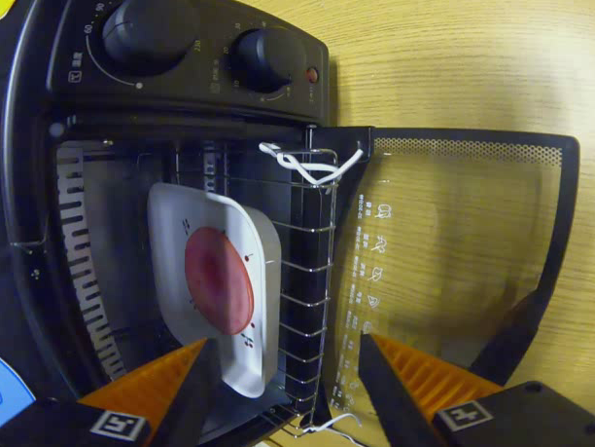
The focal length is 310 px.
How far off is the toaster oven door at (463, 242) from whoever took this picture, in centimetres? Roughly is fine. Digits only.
15
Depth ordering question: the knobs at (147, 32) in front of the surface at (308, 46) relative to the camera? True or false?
True.
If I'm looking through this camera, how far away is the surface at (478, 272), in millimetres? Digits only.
146
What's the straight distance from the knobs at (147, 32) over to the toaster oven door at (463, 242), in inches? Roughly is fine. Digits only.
7
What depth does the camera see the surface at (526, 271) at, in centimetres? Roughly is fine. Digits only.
13
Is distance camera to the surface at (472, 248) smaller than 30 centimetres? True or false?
True.
